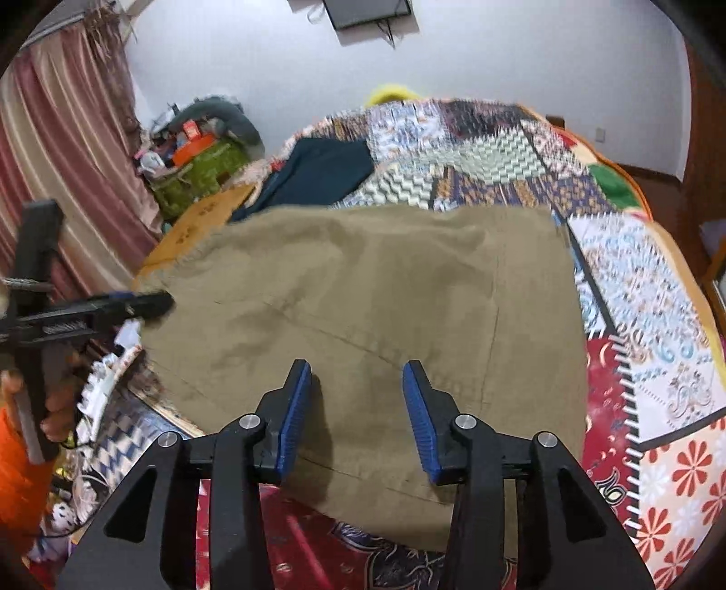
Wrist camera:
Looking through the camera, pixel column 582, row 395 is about 4.9 inches away.
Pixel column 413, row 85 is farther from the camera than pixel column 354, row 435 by 40.5 inches.
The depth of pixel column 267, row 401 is 3.5 inches.
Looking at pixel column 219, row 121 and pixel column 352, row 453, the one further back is pixel column 219, row 121.
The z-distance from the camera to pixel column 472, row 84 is 41.4 inches.
